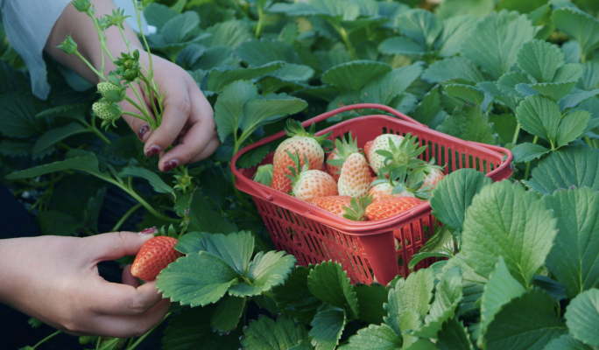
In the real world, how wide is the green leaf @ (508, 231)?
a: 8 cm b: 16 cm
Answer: a: 8 cm
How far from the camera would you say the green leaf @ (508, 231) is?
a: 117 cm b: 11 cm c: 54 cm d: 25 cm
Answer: c: 54 cm
